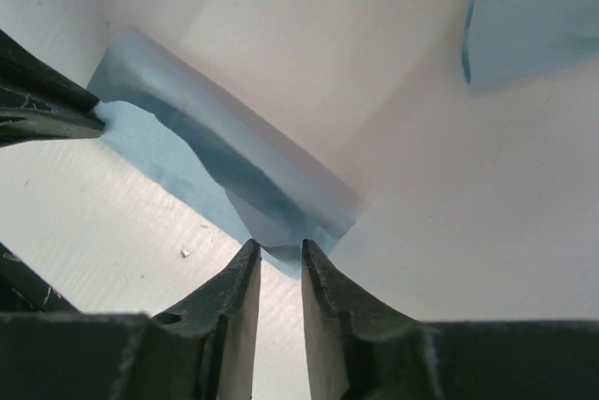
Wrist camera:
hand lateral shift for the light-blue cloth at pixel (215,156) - Left: 3.1 cm.
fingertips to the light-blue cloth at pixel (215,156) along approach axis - 4.5 cm.
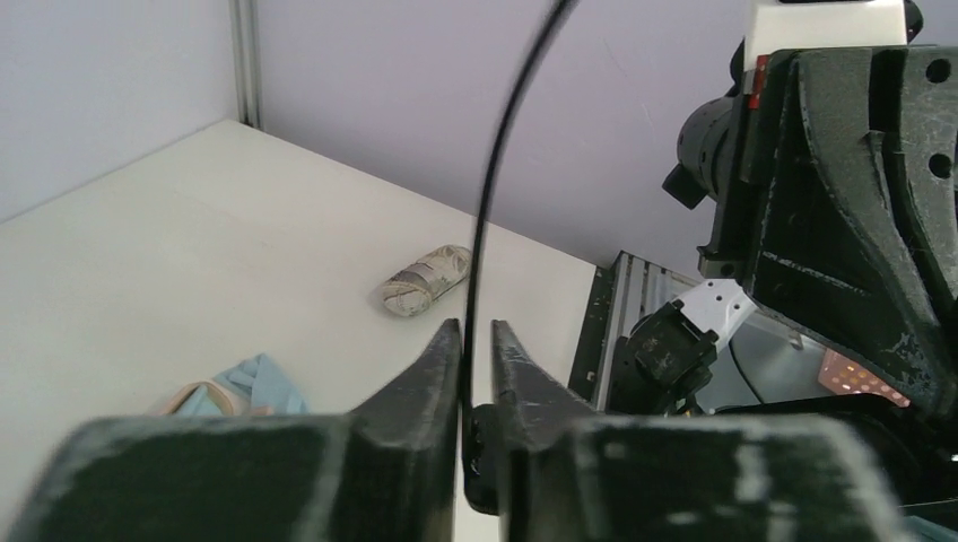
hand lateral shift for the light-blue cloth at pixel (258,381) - Left: 22.4 cm.
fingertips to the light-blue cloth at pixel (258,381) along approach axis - 14.8 cm.
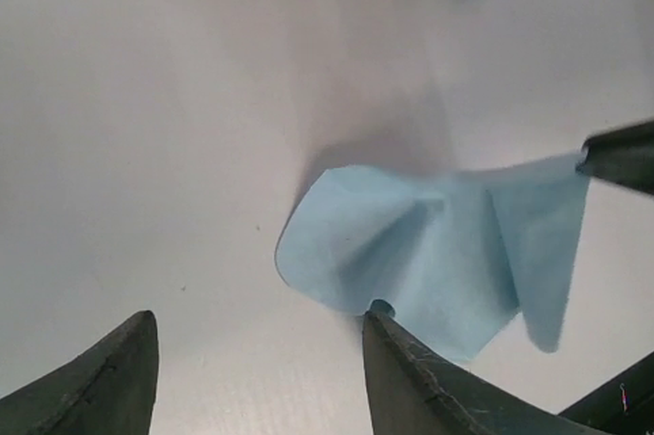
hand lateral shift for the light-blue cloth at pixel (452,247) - Right: 8.8 cm.
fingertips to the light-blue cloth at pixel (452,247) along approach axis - 9.5 cm.
